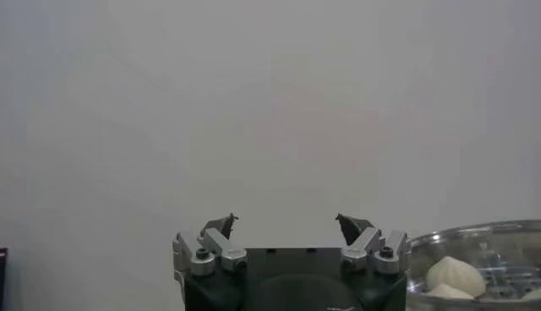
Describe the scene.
A black gripper with two silver-and-black jaws is at the bottom of the view, in front of a plain pale wall. At the lower right is part of a shiny metal container holding pale, bun-like items. A small part of a dark object shows at the left edge.
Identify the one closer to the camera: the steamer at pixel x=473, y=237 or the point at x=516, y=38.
steamer at pixel x=473, y=237
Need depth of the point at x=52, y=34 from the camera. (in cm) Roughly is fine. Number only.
67
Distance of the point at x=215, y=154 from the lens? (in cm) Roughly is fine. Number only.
69
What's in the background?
A plain, pale grey wall
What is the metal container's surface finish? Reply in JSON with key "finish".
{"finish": "shiny"}
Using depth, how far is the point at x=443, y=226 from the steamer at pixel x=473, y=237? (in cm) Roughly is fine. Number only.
24
